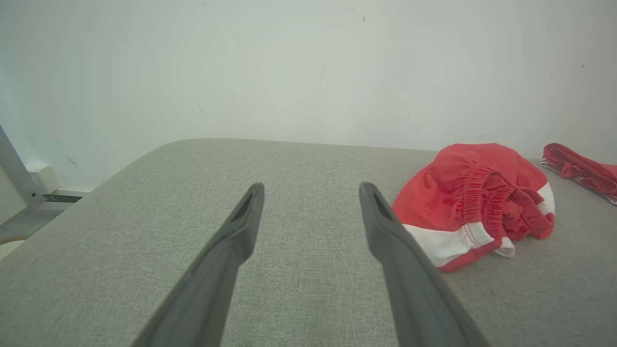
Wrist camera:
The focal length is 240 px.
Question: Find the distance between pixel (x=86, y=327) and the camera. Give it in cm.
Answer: 17.0 cm

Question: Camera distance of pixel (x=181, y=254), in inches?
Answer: 8.8 in

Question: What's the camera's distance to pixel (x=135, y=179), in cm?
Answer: 34.3 cm

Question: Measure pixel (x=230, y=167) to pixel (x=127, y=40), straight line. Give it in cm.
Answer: 49.1 cm

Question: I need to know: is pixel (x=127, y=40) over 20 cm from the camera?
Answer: yes

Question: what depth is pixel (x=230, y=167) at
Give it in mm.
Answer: 363 mm

